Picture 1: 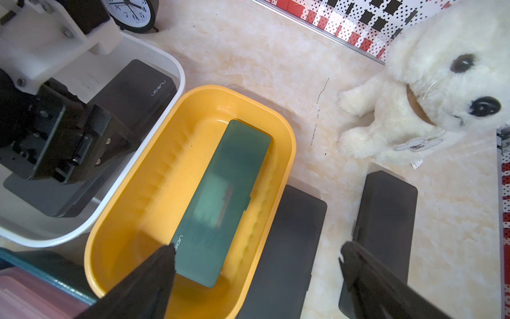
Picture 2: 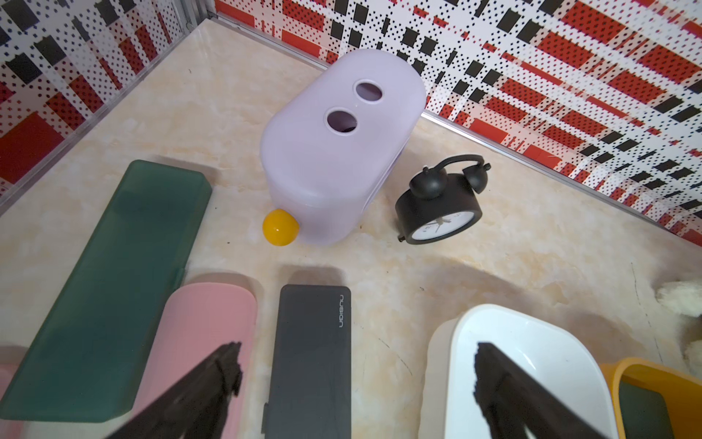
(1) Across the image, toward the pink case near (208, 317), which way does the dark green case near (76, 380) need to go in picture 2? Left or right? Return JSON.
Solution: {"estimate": "right"}
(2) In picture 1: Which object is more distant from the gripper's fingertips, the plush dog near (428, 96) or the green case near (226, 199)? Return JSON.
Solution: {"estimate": "plush dog"}
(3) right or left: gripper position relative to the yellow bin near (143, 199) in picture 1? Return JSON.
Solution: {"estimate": "right"}
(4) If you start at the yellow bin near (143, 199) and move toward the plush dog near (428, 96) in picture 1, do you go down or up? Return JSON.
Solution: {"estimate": "up"}
